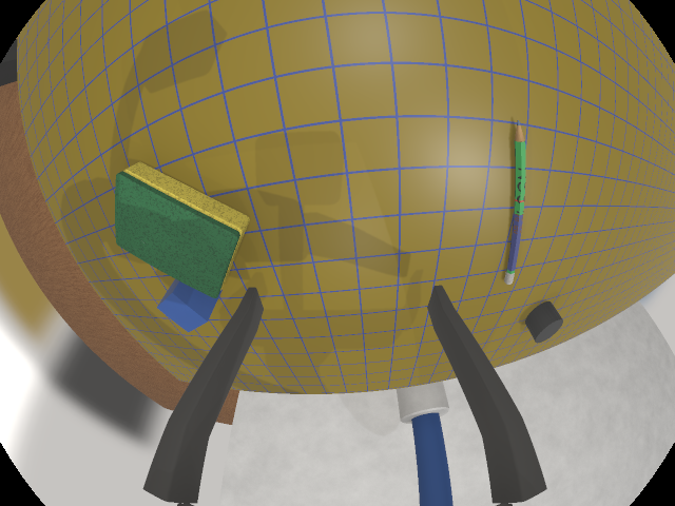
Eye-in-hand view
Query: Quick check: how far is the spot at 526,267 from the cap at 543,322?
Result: About 81 mm apart.
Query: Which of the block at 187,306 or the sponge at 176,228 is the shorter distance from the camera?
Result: The sponge is in front.
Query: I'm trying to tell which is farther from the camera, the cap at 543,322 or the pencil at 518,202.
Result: Farther: the cap
